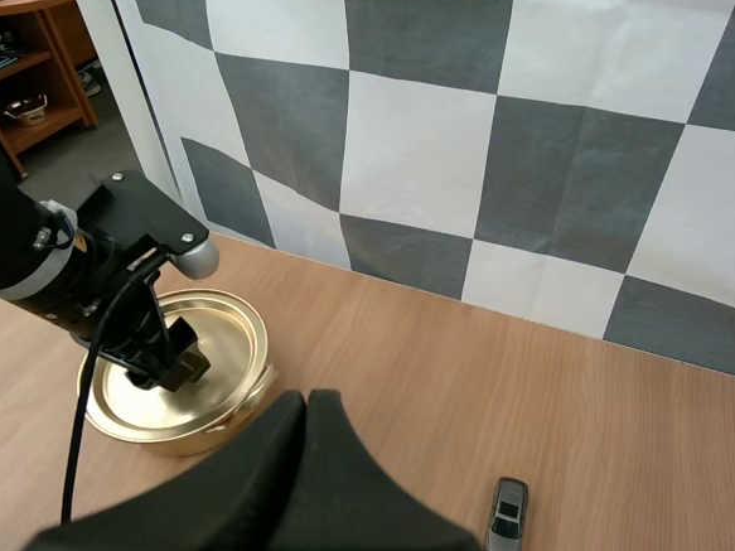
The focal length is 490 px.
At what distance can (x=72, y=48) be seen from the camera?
7.822 ft

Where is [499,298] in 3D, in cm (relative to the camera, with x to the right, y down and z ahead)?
(15.1, 2.6, 55.9)

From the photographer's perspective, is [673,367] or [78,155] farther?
[78,155]

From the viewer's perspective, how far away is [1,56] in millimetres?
2144

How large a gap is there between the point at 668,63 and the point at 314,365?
1.359 ft

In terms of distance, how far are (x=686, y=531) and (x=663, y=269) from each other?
226mm

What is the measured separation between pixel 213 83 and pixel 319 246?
23.7cm

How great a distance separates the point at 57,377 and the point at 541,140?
552 millimetres

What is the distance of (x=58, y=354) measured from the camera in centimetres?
54.0

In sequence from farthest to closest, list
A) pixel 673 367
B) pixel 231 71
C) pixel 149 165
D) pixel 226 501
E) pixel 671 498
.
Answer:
1. pixel 149 165
2. pixel 231 71
3. pixel 673 367
4. pixel 671 498
5. pixel 226 501

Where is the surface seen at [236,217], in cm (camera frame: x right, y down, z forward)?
(-20.3, -9.0, 75.4)

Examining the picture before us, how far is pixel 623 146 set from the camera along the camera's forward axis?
42.6 centimetres

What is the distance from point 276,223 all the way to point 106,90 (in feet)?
8.897

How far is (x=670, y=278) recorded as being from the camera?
46.5 cm

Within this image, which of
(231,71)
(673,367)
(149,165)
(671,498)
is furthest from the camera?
(149,165)

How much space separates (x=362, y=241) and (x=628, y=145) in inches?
11.90

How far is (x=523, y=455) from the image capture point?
43.9cm

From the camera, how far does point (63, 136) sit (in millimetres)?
2436

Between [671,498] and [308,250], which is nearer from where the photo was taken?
[671,498]

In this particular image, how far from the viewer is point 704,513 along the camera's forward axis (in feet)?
1.305

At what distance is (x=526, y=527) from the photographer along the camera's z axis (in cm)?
39.5

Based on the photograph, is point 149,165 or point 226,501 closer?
point 226,501

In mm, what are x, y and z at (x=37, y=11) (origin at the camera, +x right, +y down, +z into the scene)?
(-1427, -1139, 2079)
